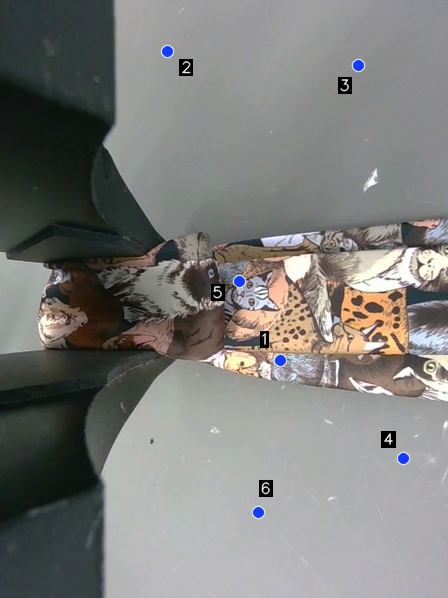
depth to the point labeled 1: 0.126 m
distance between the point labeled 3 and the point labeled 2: 0.082 m
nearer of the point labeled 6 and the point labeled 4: the point labeled 4
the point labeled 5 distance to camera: 0.125 m
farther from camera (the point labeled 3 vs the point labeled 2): the point labeled 2
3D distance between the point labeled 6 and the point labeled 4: 0.058 m
